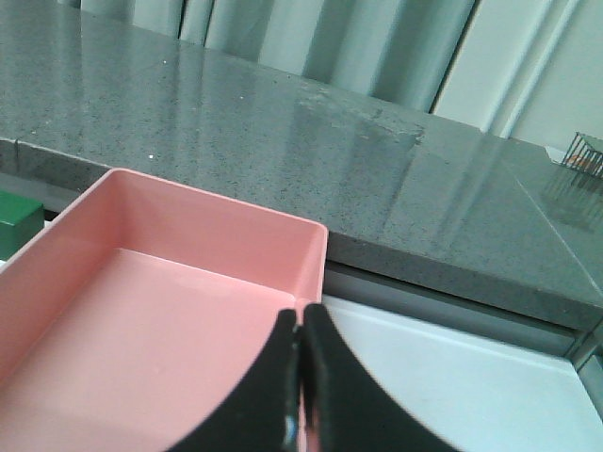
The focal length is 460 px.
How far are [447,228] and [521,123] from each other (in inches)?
24.64

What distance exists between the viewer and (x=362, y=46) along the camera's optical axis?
3.496 feet

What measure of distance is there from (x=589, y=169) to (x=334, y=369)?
3.655 ft

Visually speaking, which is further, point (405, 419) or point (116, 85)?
point (116, 85)

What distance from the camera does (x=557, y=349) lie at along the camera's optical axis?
58.6 centimetres

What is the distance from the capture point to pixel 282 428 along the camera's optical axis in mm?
66

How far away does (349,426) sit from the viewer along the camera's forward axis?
6.6 cm

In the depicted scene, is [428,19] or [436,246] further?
[428,19]

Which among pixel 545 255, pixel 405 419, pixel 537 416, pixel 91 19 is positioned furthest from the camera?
pixel 91 19

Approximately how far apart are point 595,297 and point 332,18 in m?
0.775

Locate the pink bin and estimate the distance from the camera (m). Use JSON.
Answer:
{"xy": [142, 311], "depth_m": 0.467}

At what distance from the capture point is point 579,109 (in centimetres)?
105.8

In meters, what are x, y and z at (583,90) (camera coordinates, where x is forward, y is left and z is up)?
(1.037, -0.632, 0.276)

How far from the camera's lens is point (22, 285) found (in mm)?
363

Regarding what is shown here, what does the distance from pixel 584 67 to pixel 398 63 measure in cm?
39.6

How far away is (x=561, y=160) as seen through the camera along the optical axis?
1041mm

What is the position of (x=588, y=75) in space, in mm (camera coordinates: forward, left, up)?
(1021, -633, 304)

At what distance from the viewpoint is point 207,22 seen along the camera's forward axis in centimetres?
104.6
